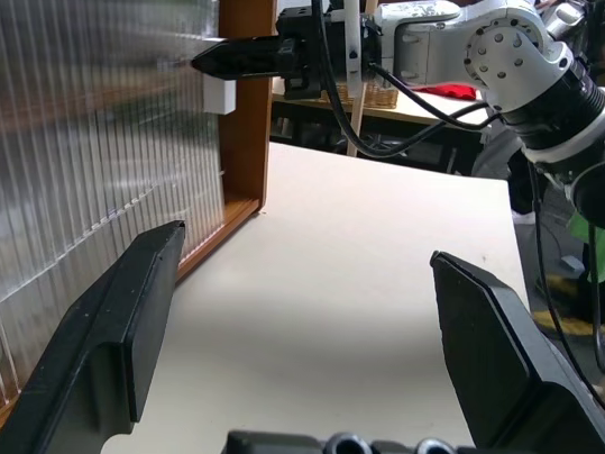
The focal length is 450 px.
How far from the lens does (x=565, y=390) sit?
0.068m

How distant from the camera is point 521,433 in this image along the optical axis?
0.075m

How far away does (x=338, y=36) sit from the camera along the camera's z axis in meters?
0.289

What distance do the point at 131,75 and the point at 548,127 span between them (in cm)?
27.0

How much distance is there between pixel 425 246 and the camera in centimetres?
46.4

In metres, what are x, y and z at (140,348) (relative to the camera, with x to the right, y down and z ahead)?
(-0.027, 0.020, 0.072)

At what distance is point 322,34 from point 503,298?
237mm

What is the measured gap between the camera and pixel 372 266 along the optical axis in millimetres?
420

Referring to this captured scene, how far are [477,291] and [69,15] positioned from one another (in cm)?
21.6

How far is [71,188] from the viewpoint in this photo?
0.228 m

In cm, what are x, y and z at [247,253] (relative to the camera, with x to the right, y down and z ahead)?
(-5.2, 2.5, 42.0)

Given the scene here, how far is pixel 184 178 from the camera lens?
33.7 centimetres

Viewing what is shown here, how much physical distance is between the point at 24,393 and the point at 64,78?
0.193 m

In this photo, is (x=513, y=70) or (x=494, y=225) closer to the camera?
(x=513, y=70)

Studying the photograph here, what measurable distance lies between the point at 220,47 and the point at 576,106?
0.240 metres

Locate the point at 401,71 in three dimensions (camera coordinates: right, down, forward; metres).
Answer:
(0.067, -0.106, 0.304)

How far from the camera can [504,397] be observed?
0.076 m

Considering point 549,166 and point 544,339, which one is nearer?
point 544,339

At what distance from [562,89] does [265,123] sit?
0.258 m

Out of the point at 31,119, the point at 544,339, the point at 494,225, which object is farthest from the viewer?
the point at 494,225

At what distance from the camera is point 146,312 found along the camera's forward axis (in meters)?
0.074

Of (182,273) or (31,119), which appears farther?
(182,273)

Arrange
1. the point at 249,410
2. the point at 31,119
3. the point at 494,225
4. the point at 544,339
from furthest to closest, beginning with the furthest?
the point at 494,225, the point at 249,410, the point at 31,119, the point at 544,339
